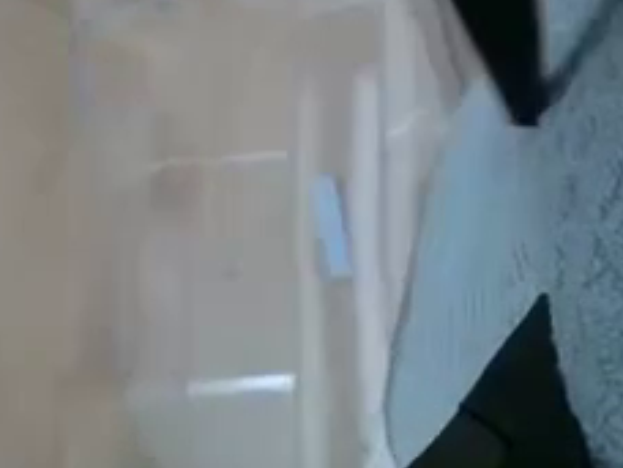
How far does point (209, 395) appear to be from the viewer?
357mm

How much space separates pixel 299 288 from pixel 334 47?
9.7 centimetres

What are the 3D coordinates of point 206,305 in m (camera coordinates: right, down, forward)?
(-0.038, 0.027, 0.361)

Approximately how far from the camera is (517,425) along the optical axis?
0.231ft

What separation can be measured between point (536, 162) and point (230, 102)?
29.0 cm

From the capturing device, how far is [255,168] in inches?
14.29

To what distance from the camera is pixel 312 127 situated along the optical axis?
0.359m

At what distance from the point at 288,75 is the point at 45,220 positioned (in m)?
0.111

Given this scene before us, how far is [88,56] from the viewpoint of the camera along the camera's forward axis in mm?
386

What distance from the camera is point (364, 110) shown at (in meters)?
0.355

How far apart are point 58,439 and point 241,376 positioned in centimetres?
7.3

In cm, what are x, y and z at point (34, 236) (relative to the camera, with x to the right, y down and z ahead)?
(-10.5, 0.0, 38.1)

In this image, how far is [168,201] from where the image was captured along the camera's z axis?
37.0 centimetres

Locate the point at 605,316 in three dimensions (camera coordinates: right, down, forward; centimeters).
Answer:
(2.4, 0.7, 7.1)

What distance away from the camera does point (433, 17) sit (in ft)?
1.156

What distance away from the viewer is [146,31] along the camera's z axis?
1.250 ft
